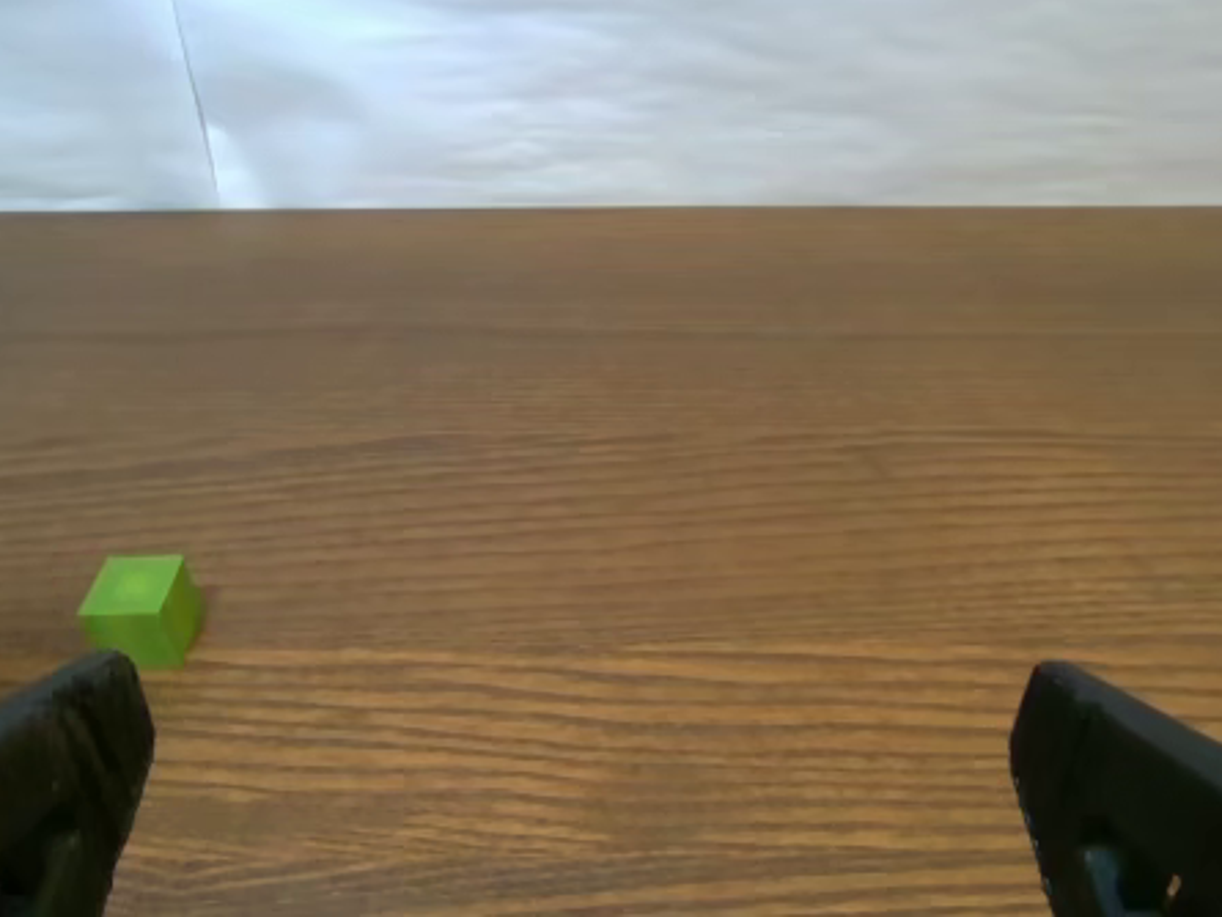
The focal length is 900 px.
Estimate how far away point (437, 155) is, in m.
0.598
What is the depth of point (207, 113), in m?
0.581
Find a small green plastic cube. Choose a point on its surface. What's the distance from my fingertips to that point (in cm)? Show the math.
Where the fingertips would meet: at (578, 708), depth: about 9.9 cm
Small green plastic cube: at (144, 602), depth: about 28.9 cm
Ahead = object depth - fingertip depth = 28.9 - 9.9 = 19.0 cm
Right of the fingertips: about -14.0 cm
Down from the fingertips: about 2.5 cm
Total distance = sqrt(ahead^2 + right^2 + down^2) = sqrt(19.0^2 + (-14.0)^2 + 2.5^2) = 23.7 cm
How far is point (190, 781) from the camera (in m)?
0.265
